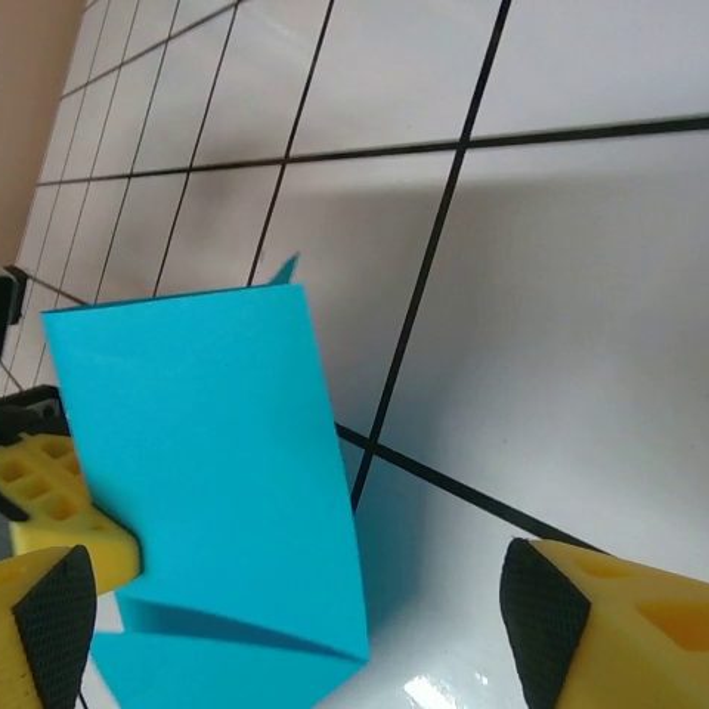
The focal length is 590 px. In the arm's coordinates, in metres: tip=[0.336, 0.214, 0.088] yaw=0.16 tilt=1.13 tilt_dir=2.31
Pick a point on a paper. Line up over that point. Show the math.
Paper: at (213, 457)
Where the gripper would land: (543, 581)
Offset right in the image: about -0.055 m
Offset up in the image: about 0.033 m
Image right, in the arm's axes = (cos(yaw), sin(yaw)) = (cos(0.16), sin(0.16)) = (0.987, 0.159)
Image up, in the arm's axes = (-sin(yaw), cos(yaw)) = (-0.159, 0.987)
Move = offset right * image right + offset up * image up = -0.055 * (0.987, 0.159) + 0.033 * (-0.159, 0.987) = (-0.060, 0.024) m
Target = tip + move = (0.336, 0.214) + (-0.060, 0.024) = (0.276, 0.238) m
Length of the move = sqrt((-0.060)^2 + 0.024^2) = 0.065 m
Lined up to begin with (within 0.02 m)? 0.065 >= 0.02, so no
